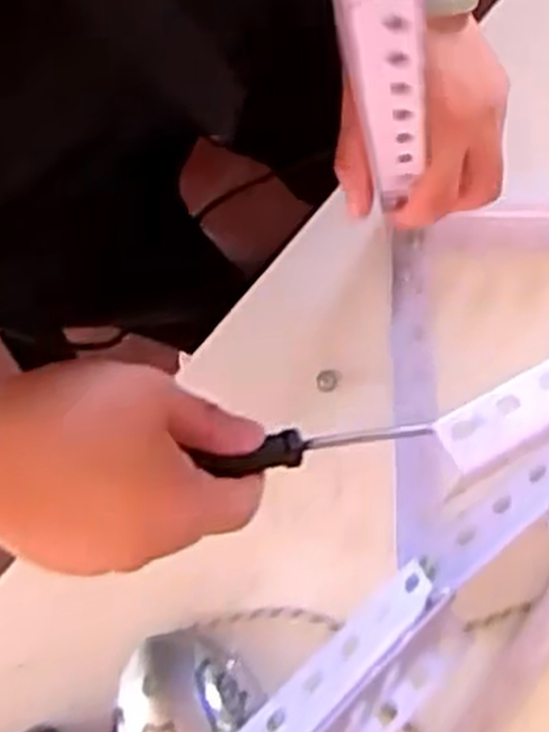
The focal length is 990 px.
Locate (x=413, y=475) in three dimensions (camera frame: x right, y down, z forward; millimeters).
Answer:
(77, 58, 560)

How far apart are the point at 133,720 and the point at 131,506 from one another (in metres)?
0.175

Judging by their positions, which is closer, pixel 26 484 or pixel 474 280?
pixel 26 484

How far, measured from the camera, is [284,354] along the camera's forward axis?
57.2 centimetres

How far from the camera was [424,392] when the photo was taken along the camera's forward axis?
559mm

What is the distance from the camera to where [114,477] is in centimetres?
40.5

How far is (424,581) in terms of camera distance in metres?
0.533

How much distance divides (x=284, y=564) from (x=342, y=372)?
0.104 m

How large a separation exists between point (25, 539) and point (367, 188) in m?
0.216

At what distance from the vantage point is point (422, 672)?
522 millimetres

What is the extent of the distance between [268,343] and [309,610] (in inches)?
5.54

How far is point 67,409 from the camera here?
40.8cm

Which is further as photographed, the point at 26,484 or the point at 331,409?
the point at 331,409

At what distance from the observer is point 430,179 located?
0.459 meters

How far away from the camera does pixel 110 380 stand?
419 mm

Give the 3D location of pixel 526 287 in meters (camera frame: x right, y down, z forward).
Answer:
(0.143, -0.044, 0.554)

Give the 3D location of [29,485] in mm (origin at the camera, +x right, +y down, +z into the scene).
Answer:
(-86, 39, 390)

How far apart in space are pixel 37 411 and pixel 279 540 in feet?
0.671

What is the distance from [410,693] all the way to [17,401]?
0.246 metres

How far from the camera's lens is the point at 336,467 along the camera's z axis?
0.571m
